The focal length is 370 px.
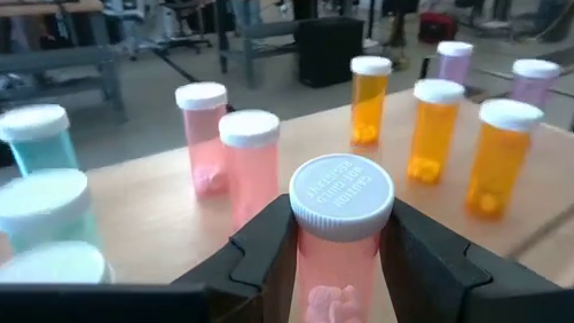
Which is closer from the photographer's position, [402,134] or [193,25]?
[402,134]

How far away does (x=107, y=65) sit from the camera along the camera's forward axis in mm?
2413

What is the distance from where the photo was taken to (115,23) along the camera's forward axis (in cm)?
342.4

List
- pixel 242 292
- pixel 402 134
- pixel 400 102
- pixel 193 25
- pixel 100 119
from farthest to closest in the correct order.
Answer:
pixel 193 25 > pixel 100 119 > pixel 400 102 > pixel 402 134 > pixel 242 292

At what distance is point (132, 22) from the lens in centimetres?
346.8

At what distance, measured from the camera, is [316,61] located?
10.304 ft

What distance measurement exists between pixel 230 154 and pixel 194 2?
3897mm

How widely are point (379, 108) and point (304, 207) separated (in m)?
0.190

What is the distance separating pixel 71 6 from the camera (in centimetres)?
209.0

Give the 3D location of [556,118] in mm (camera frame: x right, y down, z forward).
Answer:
(1927, -306, 2511)

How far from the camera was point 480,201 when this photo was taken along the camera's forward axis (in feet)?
0.644

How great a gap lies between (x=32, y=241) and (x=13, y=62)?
2492mm

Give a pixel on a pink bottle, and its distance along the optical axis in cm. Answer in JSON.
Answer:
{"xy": [339, 197], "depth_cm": 9.3}

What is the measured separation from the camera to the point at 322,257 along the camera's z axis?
0.317ft

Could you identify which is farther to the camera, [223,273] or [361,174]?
[361,174]

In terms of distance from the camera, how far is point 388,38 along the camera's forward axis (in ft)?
14.005

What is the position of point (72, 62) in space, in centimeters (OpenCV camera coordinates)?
(-127.7, -59.4, 226.1)

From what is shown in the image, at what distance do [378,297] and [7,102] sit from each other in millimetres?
2798
